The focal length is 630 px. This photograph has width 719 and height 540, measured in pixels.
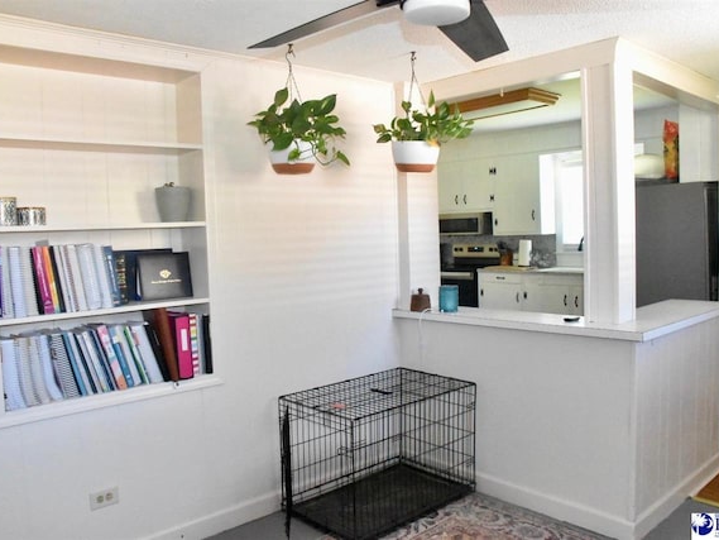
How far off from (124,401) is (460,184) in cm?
427

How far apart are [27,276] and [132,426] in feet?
2.48

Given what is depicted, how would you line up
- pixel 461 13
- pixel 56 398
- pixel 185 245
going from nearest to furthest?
pixel 461 13
pixel 56 398
pixel 185 245

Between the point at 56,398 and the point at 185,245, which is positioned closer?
the point at 56,398

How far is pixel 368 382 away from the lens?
3541mm

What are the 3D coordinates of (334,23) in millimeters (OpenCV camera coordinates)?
(-79, -769, 1959)

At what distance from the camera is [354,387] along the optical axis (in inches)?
136

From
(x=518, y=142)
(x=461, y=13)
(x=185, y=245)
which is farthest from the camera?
(x=518, y=142)

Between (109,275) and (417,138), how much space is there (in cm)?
156

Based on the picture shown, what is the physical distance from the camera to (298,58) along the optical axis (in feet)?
9.92

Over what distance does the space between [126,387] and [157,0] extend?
1555mm

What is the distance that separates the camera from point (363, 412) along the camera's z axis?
3291 millimetres

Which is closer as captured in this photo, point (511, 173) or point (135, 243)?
point (135, 243)

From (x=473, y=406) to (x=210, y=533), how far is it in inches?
56.7

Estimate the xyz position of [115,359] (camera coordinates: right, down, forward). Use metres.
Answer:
(-1.03, 0.38, 2.67)

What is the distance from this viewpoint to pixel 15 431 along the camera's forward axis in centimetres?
239

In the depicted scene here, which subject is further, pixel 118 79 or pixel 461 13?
pixel 118 79

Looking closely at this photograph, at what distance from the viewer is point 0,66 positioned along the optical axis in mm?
2497

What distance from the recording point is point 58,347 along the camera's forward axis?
252cm

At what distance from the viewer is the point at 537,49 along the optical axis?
2948 mm

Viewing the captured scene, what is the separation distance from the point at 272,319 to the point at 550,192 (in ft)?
11.6

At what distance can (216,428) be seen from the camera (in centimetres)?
293

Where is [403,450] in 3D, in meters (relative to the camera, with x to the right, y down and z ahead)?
(0.26, 1.06, 3.68)
